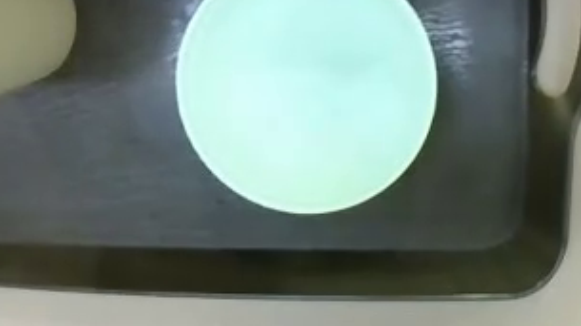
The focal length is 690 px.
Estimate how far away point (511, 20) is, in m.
0.34
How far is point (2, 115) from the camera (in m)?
0.35
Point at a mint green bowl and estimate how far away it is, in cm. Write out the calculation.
Pixel: (305, 61)
Opposite edges: (178, 82), (435, 82)
Apparent span = 435 - 178 = 257 px
True span ≈ 11.2 cm
Depth = focal length × true span / apparent span = 690 × 11.2 / 257 = 30.1 cm
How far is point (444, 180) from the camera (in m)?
0.36
